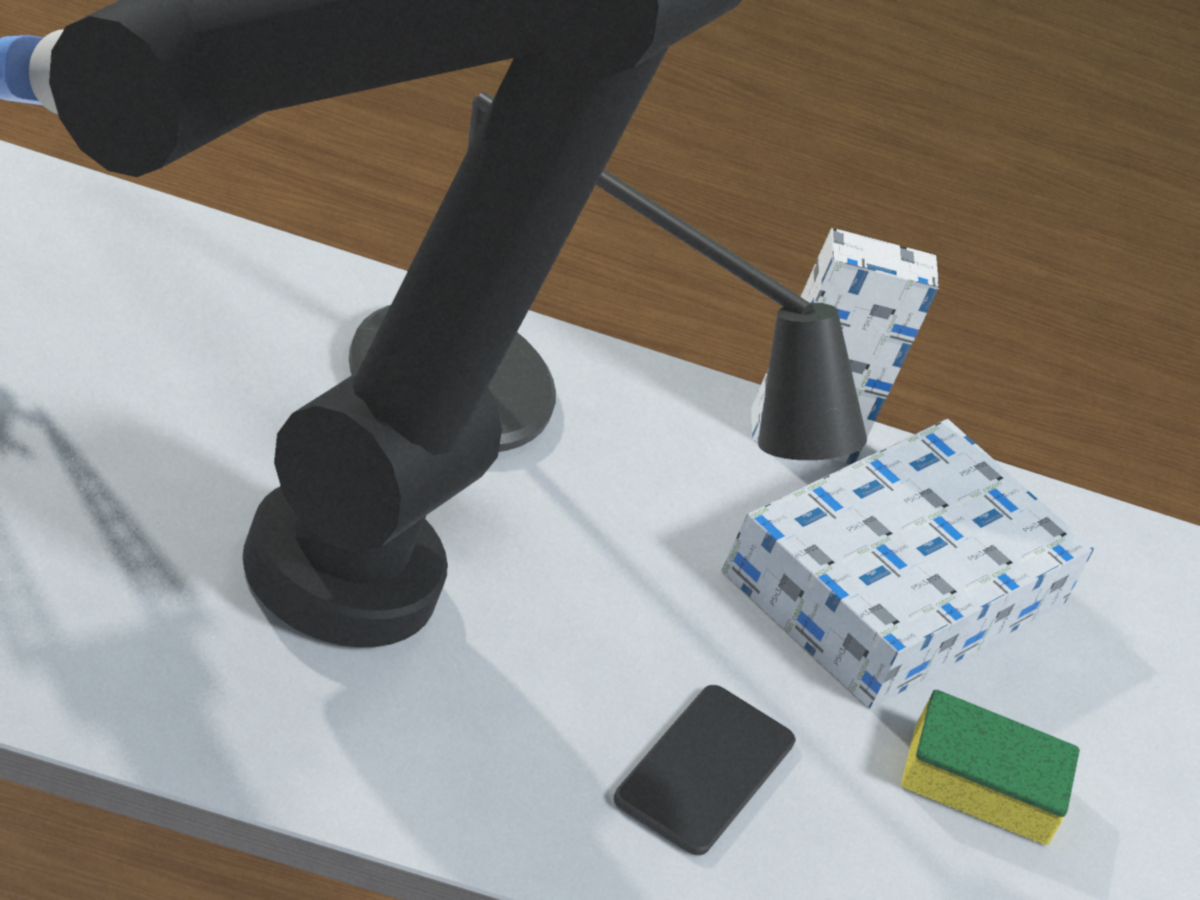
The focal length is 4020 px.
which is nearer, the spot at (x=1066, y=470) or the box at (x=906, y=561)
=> box at (x=906, y=561)
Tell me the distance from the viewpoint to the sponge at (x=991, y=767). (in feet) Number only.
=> 8.9
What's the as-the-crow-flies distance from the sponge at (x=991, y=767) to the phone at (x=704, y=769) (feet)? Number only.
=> 0.7
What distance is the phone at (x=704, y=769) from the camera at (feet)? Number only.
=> 8.7
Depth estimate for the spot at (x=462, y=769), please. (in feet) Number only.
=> 8.6
